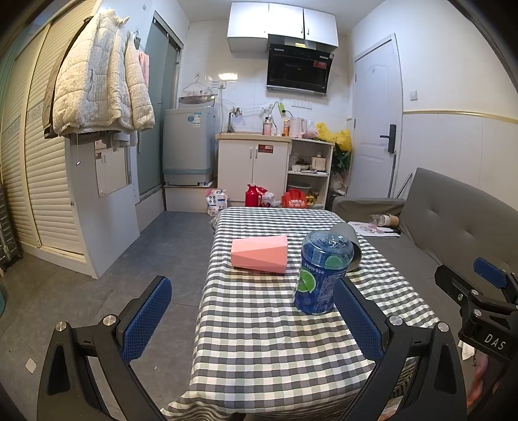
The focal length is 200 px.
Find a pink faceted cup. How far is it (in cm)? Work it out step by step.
Location: (259, 254)
Opposite edges: (230, 254), (287, 254)
Apparent size = 287 - 230 = 57 px
Real size ≈ 9.4 cm
Distance from the camera = focal length · real size / apparent size = 200 · 9.4 / 57 = 33.0 cm
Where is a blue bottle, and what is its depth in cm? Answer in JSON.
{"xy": [320, 275], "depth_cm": 22.5}
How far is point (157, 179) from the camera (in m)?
1.824
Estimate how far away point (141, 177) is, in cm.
150.9
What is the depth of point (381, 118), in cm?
136.4
